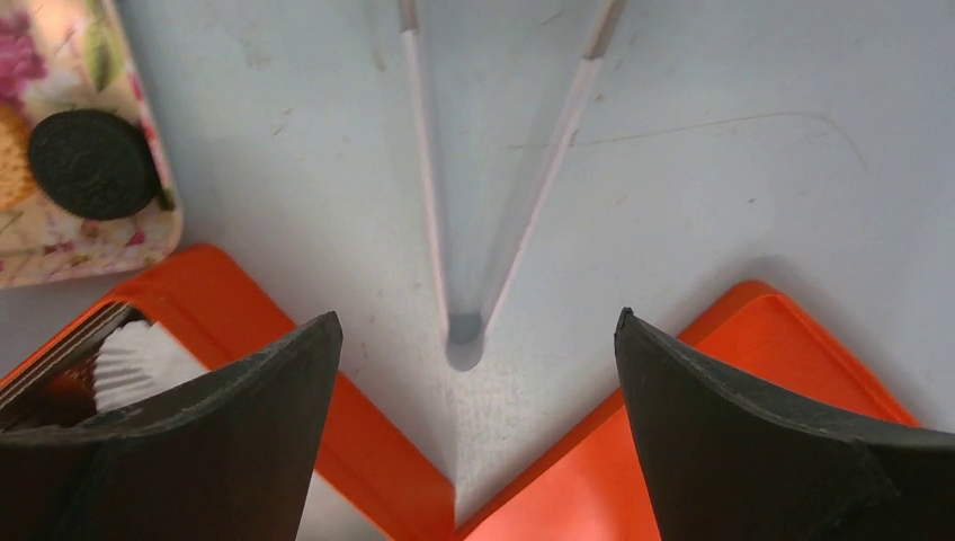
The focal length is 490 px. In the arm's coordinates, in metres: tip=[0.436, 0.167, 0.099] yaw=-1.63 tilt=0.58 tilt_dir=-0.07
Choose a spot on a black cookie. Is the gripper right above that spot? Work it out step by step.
Black cookie: at (90, 157)
Where the gripper would land: (476, 251)
Gap right in the picture ≈ -0.158 m
Gap up in the picture ≈ 0.046 m
Picture right, in the arm's axes = (cos(yaw), sin(yaw)) = (cos(-1.63), sin(-1.63)) = (-0.059, -0.998)
Picture up, in the arm's axes = (-sin(yaw), cos(yaw)) = (0.998, -0.059)
Move = gap right × picture right + gap up × picture up = -0.158 × (-0.059, -0.998) + 0.046 × (0.998, -0.059) = (0.055, 0.155) m
Target = tip + move = (0.436, 0.167) + (0.055, 0.155) = (0.491, 0.322) m
Distance to move = √(0.055² + 0.155²) = 0.164 m
Lined up (within 0.02 m)? 0.164 ≥ 0.02, so no
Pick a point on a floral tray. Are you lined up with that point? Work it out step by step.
Floral tray: at (68, 70)
Where the gripper would land: (476, 251)
Gap right in the picture ≈ -0.166 m
Gap up in the picture ≈ 0.079 m
Picture right, in the arm's axes = (cos(yaw), sin(yaw)) = (cos(-1.63), sin(-1.63)) = (-0.059, -0.998)
Picture up, in the arm's axes = (-sin(yaw), cos(yaw)) = (0.998, -0.059)
Move = gap right × picture right + gap up × picture up = -0.166 × (-0.059, -0.998) + 0.079 × (0.998, -0.059) = (0.089, 0.161) m
Target = tip + move = (0.436, 0.167) + (0.089, 0.161) = (0.525, 0.328) m
Distance to move = √(0.089² + 0.161²) = 0.184 m
Lined up (within 0.02 m)? 0.184 ≥ 0.02, so no
